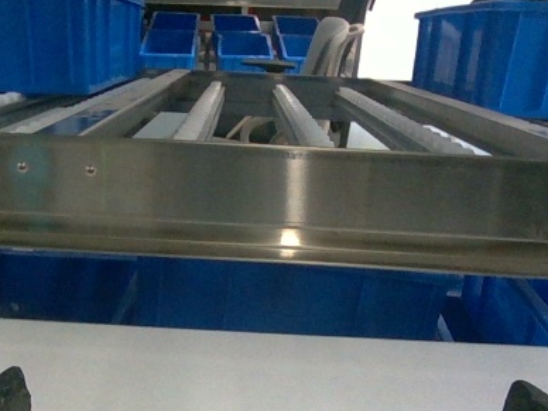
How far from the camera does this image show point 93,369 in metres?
0.458

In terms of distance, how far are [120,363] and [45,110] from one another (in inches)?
23.77

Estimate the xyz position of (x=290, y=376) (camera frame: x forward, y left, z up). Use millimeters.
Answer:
(477, -14, -147)

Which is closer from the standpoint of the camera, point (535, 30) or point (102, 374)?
point (102, 374)

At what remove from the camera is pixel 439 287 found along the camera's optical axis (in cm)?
84.6

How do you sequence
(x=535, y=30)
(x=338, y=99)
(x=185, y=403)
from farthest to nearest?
(x=338, y=99)
(x=535, y=30)
(x=185, y=403)

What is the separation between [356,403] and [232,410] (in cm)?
10.3

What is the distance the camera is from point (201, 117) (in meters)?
0.774

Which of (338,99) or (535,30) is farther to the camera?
(338,99)

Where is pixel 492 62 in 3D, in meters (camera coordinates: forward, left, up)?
(0.974, -0.348, 0.227)

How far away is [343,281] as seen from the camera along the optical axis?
0.824 metres

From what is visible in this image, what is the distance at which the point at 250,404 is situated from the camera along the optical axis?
44.1cm

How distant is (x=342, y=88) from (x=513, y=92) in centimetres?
43.0

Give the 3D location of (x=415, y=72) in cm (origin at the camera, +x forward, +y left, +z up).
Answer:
(131.0, -30.7, 28.8)

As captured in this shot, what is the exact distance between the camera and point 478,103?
39.70 inches

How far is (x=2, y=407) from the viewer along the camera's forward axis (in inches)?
3.20

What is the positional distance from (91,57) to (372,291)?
1.927ft

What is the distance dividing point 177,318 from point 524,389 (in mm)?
755

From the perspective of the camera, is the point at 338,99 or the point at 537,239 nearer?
the point at 537,239

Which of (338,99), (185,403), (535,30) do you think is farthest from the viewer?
(338,99)

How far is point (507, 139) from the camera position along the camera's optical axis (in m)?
0.750

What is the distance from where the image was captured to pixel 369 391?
18.59 inches

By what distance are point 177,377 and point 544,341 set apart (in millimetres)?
528
